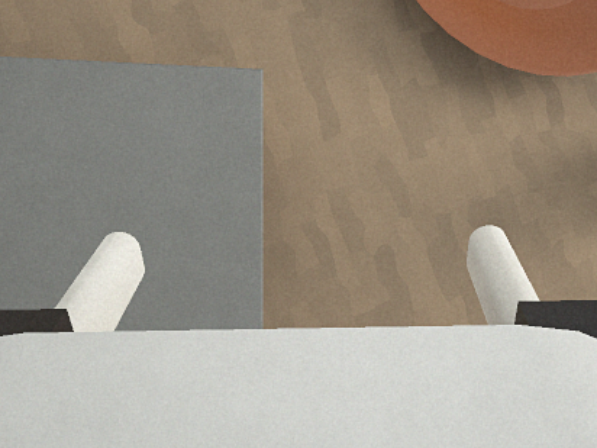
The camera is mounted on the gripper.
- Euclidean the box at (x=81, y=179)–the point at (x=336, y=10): 16 centimeters.
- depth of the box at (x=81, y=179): 19 centimeters.
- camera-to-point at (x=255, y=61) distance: 26 centimeters.
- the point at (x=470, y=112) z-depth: 28 centimeters.
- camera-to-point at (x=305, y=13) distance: 27 centimeters.
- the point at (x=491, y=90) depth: 28 centimeters.
